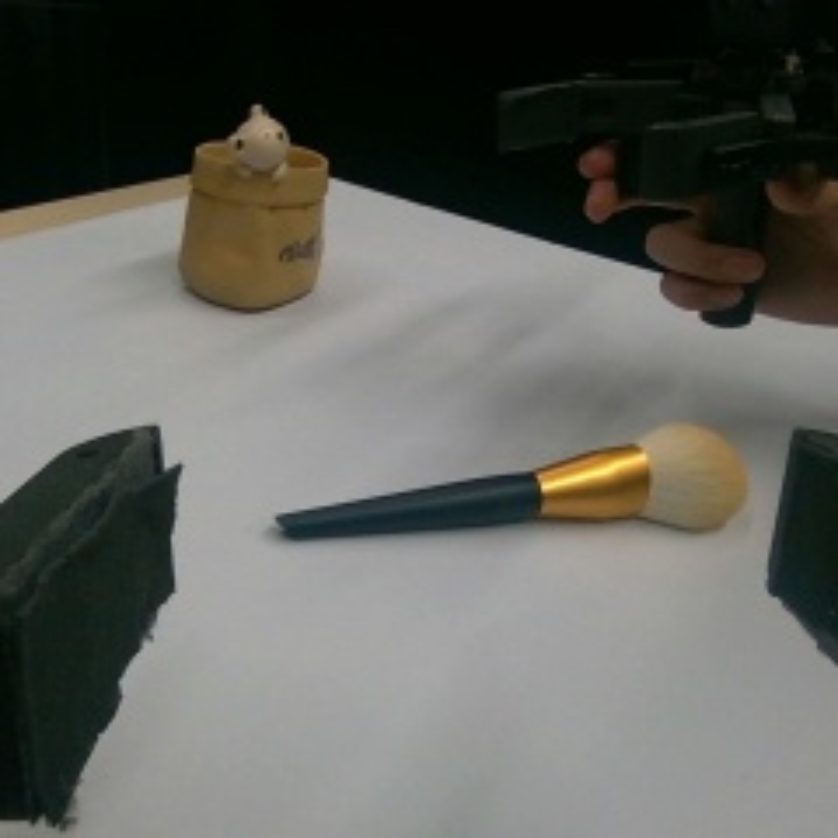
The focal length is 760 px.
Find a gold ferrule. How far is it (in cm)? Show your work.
Position in the image: (598, 483)
Endpoints: (593, 452), (593, 518)
Apparent size = 518 - 452 = 66 px
Actual size: about 2.6 cm
Distance from the camera = focal length * actual size / apparent size = 760 * 2.6 / 66 = 29.9 cm
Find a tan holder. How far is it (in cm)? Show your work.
Position in the image: (253, 218)
Endpoints: (185, 223), (324, 231)
Apparent size = sqrt((324 - 185)^2 + (231 - 223)^2) = 139 px
Actual size: about 7.7 cm
Distance from the camera = focal length * actual size / apparent size = 760 * 7.7 / 139 = 42.1 cm
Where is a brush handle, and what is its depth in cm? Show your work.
Position in the image: (483, 501)
Endpoints: (281, 524), (538, 495)
Apparent size = sqrt((538 - 281)^2 + (524 - 495)^2) = 259 px
Actual size: about 9.7 cm
Distance from the camera = focal length * actual size / apparent size = 760 * 9.7 / 259 = 28.5 cm
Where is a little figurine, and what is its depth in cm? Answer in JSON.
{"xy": [260, 141], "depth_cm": 37.6}
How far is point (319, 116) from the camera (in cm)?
84.7
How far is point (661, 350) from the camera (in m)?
0.47
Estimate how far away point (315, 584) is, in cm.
25.3
